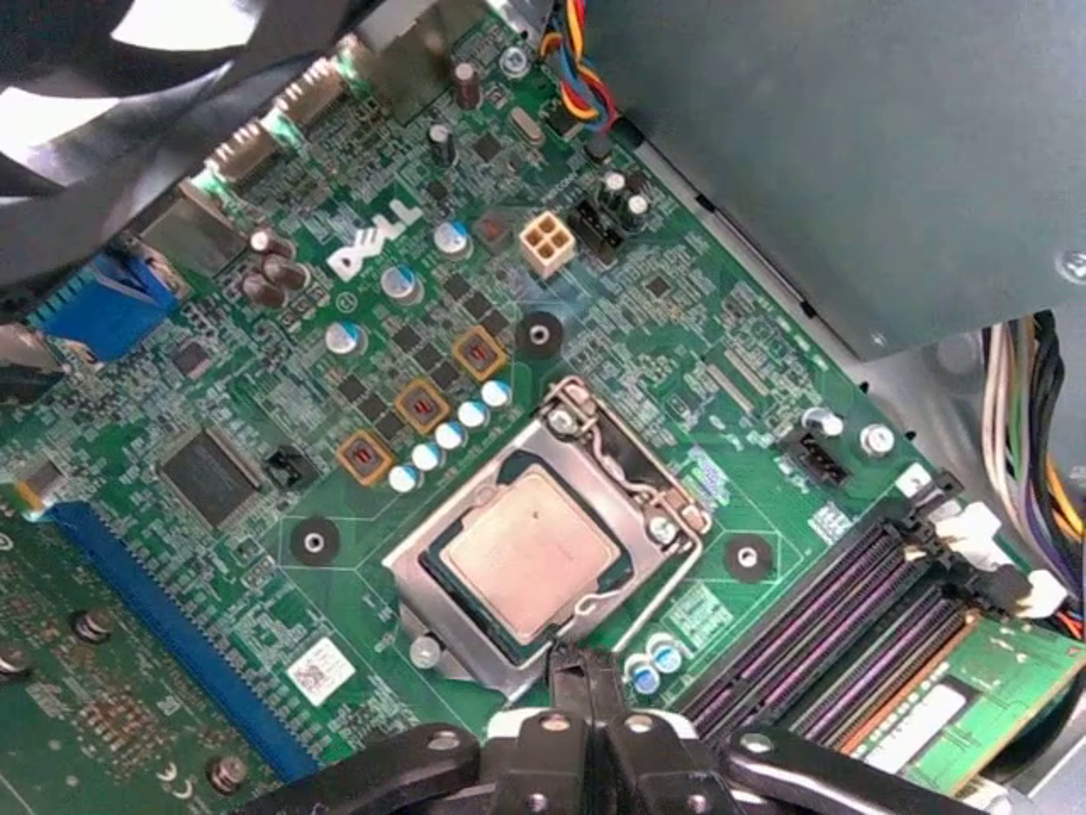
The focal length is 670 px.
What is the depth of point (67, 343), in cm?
16.5
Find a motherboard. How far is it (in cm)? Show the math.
Position in the image: (477, 415)
Edges: (270, 765), (770, 299)
Apparent size = √((770 - 270)² + (765 - 299)²) = 683 px
True size ≈ 16.4 cm
Depth = focal length · true size / apparent size = 670 · 16.4 / 683 = 16.1 cm
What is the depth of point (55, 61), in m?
0.09
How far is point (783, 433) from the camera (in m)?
0.17
